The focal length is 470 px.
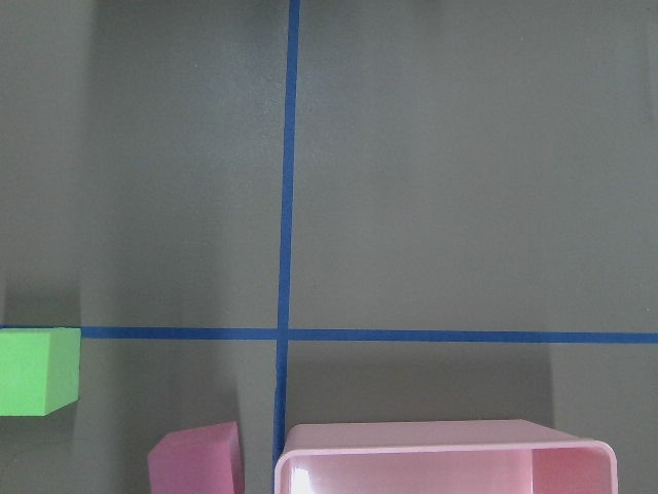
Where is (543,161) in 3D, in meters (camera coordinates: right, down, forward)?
(0.211, -0.083, 0.467)

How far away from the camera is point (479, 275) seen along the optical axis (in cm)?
45.0

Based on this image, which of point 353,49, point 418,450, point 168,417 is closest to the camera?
point 418,450

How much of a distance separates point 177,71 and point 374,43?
0.190 metres

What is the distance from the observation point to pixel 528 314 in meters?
0.451

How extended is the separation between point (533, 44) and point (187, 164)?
0.362m

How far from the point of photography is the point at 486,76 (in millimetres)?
470

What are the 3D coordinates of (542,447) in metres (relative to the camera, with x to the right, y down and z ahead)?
(0.157, 0.148, 0.348)

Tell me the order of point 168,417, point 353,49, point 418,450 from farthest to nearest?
point 353,49
point 168,417
point 418,450

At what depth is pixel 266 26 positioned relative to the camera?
0.453m

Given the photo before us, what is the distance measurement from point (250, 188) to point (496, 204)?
0.235 metres

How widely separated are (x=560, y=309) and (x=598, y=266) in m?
0.059

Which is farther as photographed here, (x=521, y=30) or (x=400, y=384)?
(x=521, y=30)

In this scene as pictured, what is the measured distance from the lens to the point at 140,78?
0.437 metres

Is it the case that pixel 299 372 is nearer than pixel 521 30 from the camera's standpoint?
Yes

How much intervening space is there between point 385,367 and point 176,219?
0.232 metres

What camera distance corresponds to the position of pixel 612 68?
0.485 metres

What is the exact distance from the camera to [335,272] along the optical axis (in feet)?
1.435

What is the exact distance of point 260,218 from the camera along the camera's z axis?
17.14 inches

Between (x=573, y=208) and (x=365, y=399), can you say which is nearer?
(x=365, y=399)

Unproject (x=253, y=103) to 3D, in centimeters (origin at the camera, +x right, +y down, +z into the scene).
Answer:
(-7.1, -13.3, 44.5)

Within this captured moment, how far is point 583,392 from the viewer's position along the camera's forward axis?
1.473ft

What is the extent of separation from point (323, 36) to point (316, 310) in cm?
26.2
